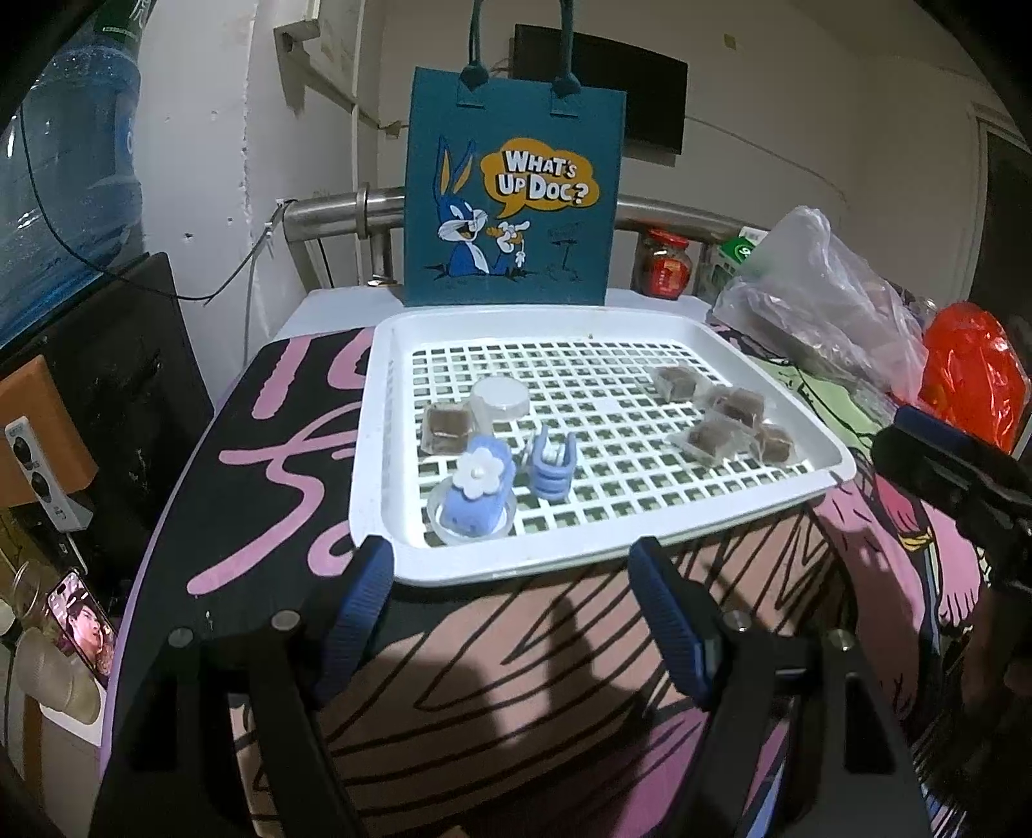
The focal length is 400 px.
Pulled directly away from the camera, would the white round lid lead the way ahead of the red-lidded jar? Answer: No.
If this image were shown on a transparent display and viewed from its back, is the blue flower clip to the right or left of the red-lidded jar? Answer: Right.
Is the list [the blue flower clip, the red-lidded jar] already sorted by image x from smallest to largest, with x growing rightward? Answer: Yes.
